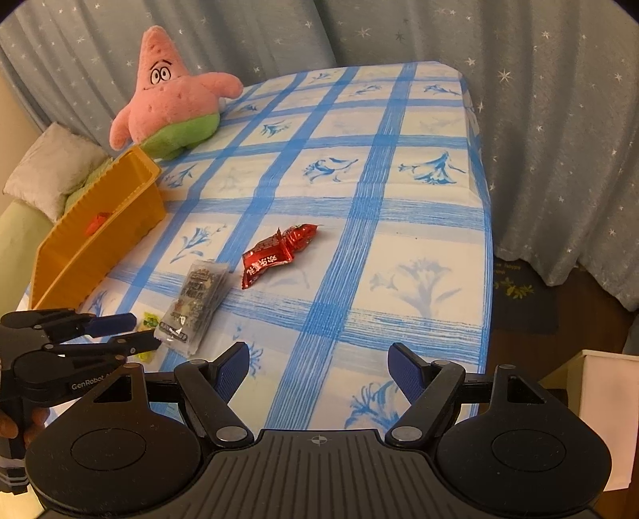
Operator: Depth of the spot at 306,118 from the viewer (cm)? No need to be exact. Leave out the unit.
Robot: 40
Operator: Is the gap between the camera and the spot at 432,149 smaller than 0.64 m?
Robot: Yes.
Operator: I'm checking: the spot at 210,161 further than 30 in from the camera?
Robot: No.
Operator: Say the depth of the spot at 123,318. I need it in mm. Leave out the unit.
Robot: 244
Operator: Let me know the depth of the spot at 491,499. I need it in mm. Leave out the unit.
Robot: 34
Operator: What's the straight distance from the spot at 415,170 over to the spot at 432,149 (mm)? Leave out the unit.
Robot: 42
